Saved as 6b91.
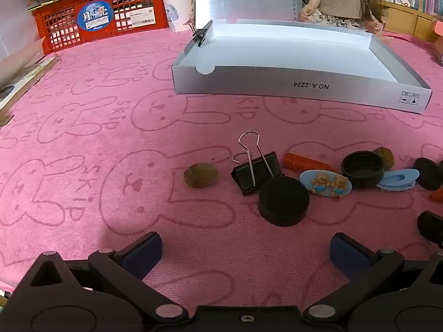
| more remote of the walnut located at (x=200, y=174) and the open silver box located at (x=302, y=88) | The open silver box |
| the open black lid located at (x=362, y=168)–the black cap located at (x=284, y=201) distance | 71 millimeters |
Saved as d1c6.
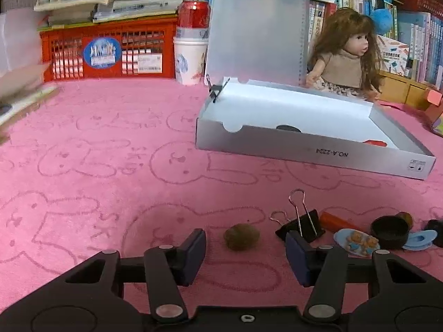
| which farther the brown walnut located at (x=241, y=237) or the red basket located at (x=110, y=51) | The red basket |
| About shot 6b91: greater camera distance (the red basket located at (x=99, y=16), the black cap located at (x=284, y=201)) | The red basket |
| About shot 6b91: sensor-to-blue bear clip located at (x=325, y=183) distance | 176 millimeters |
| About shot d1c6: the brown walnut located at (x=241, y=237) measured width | 25 millimeters |
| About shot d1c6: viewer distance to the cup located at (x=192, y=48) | 475 millimeters |
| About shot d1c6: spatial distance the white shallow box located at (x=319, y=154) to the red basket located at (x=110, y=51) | 537 millimeters |
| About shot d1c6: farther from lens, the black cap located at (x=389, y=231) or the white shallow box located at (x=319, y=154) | The white shallow box |
